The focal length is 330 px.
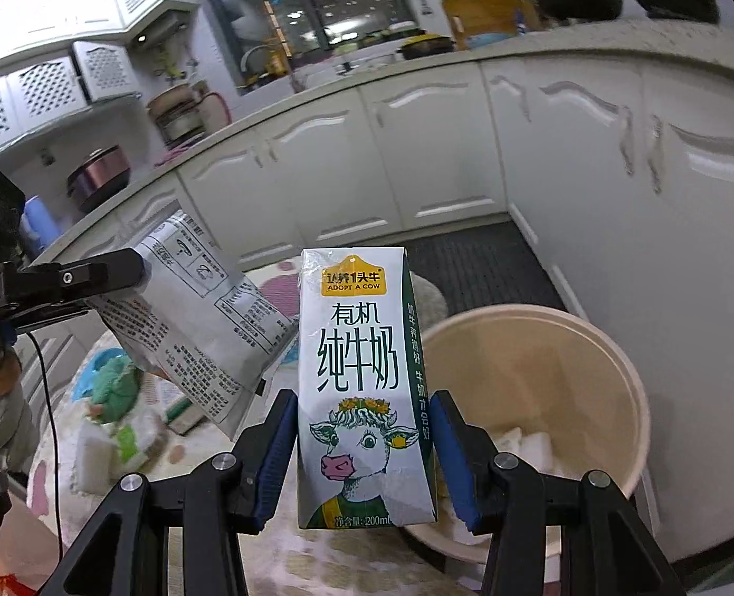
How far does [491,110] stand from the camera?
40.97 inches

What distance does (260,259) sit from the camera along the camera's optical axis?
5.159 feet

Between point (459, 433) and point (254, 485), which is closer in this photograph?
point (254, 485)

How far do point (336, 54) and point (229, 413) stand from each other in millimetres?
1837

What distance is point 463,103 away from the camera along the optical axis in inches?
40.97

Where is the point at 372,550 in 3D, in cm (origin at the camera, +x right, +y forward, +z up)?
(0.5, 18.2, -18.0)

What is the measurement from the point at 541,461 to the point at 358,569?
34.8cm

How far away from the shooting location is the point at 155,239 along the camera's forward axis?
0.14m

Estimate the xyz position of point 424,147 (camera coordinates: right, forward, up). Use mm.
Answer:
(228, 1176, 595)

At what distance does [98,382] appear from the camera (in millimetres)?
286

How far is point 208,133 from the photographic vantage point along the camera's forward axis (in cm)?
164.2

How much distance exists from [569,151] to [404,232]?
3.030ft

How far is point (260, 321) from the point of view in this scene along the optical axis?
0.16 metres

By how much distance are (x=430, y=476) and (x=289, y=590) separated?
0.14 metres

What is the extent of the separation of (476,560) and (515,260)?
1.10 m

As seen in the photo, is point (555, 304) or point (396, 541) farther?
point (555, 304)

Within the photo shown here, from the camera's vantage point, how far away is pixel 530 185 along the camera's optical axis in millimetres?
908

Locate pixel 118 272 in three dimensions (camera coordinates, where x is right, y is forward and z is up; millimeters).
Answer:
(-116, 121, 14)

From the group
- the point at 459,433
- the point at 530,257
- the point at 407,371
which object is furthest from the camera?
the point at 530,257

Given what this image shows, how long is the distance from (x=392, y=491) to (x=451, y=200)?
1359 mm

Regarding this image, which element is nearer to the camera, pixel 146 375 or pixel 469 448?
pixel 469 448

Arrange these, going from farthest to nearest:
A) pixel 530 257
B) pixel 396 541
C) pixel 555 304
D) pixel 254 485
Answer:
pixel 530 257 → pixel 555 304 → pixel 396 541 → pixel 254 485

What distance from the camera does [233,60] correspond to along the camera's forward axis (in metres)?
1.44
